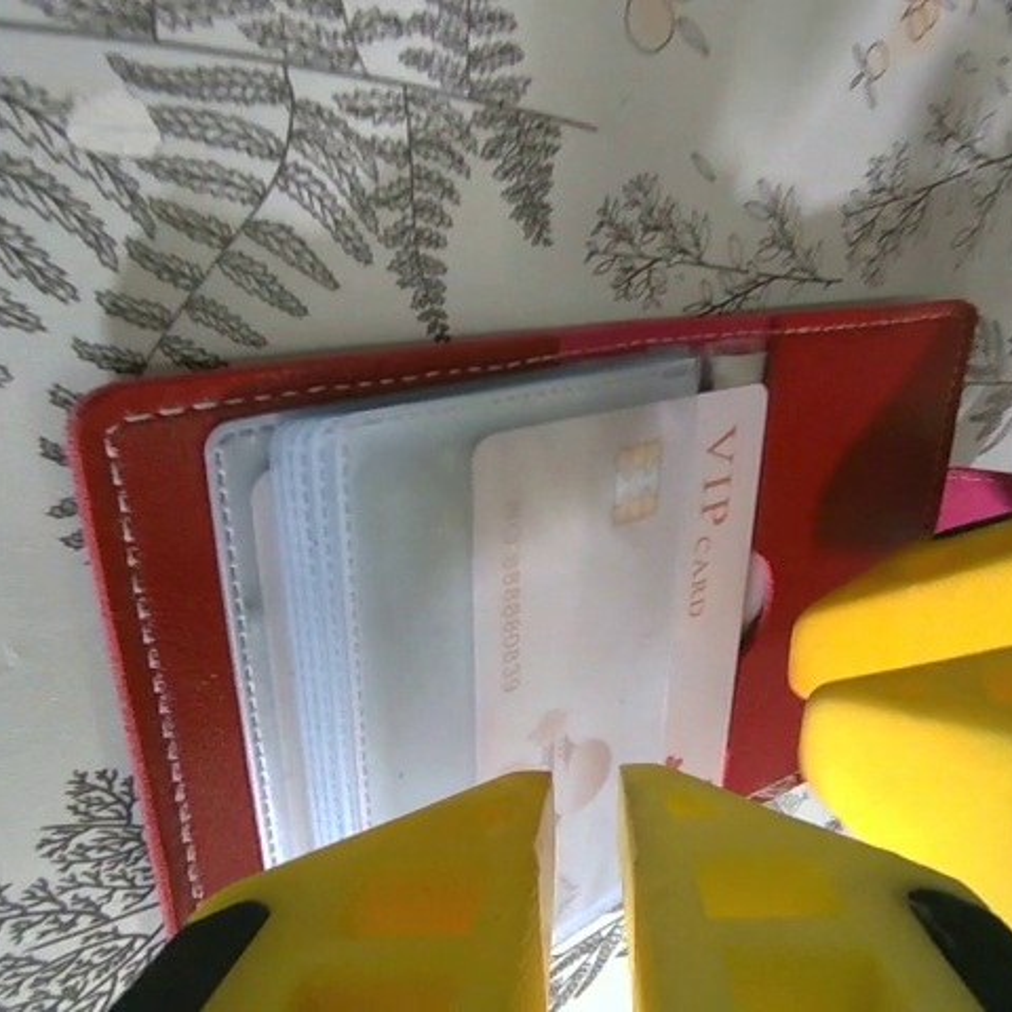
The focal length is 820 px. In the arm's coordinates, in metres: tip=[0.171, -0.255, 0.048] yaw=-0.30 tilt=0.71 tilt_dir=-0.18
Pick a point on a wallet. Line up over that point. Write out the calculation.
Wallet: pixel (863, 380)
Spot straight below the gripper: (482, 722)
Offset right in the image ≈ 0.091 m
Offset up in the image ≈ 0.030 m
Image right, in the arm's axes = (cos(yaw), sin(yaw)) = (cos(-0.30), sin(-0.30)) = (0.955, -0.296)
Image up, in the arm's axes = (-sin(yaw), cos(yaw)) = (0.296, 0.955)
Move = offset right × image right + offset up × image up = 0.091 × (0.955, -0.296) + 0.030 × (0.296, 0.955) = (0.096, 0.002) m
Target = tip + move = (0.171, -0.255) + (0.096, 0.002) = (0.267, -0.253) m
Distance to move = √(0.096² + 0.002²) = 0.096 m
Already lined up (within 0.02 m)? 0.096 ≥ 0.02, so no
